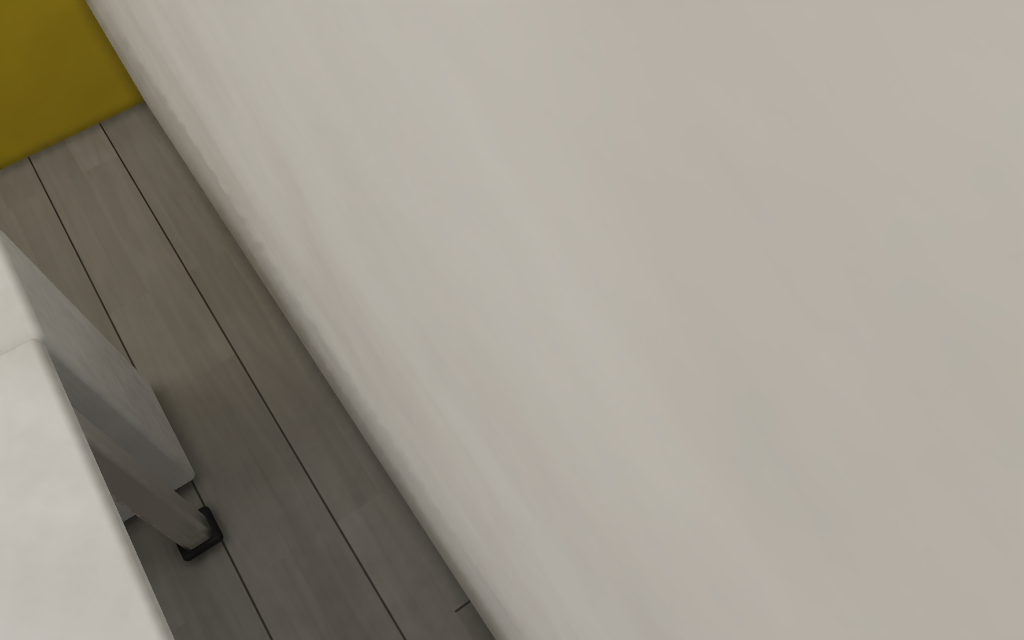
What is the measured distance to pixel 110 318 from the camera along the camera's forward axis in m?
2.236

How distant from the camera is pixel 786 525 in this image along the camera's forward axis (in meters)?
0.164

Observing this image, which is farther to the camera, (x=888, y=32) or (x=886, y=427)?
(x=886, y=427)

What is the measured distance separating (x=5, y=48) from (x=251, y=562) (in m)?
1.655

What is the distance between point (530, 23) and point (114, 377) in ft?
5.912

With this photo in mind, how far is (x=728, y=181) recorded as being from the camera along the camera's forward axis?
0.386 feet

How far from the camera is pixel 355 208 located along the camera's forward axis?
39.1 cm

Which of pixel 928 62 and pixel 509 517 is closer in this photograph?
pixel 928 62

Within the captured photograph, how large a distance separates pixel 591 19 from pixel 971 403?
77mm

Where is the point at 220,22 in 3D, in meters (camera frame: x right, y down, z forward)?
(-0.159, -0.162, 0.440)

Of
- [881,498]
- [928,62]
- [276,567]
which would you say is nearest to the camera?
[928,62]

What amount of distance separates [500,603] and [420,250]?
0.787m

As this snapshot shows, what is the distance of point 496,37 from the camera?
15.8 cm

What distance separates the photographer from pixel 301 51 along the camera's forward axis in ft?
1.015

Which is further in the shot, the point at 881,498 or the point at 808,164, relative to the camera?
the point at 881,498

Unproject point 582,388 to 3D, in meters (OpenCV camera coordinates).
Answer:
(0.020, 0.020, 0.233)

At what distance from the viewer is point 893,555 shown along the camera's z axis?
13.4 cm

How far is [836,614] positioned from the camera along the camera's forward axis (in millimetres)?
166

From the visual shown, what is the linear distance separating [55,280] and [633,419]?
250.3 cm

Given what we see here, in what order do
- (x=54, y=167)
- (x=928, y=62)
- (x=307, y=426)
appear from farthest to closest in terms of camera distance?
(x=54, y=167) > (x=307, y=426) > (x=928, y=62)

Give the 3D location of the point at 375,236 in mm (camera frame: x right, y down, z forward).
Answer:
(-65, -40, 385)

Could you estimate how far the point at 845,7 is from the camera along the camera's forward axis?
0.275 feet

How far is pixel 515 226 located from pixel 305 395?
1955mm
